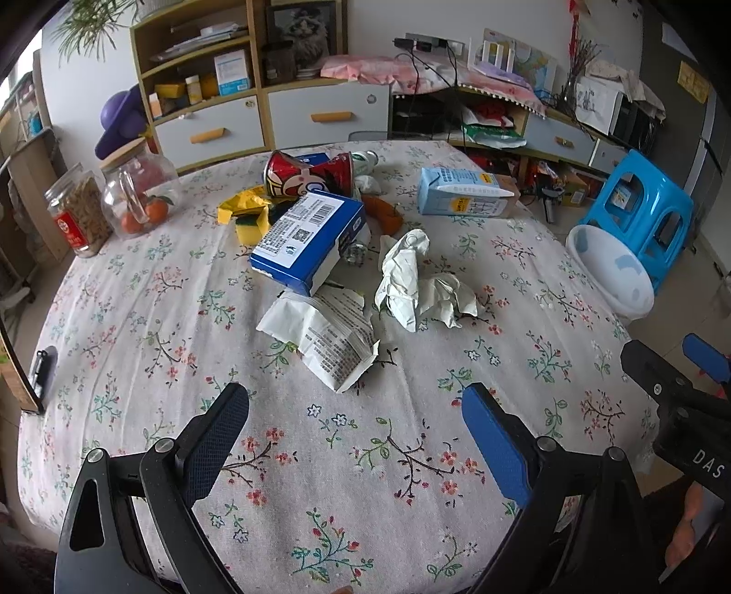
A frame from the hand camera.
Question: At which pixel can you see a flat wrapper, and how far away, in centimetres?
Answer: (331, 336), 20 centimeters

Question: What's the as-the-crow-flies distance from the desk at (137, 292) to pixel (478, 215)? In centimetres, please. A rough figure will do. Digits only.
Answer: 41

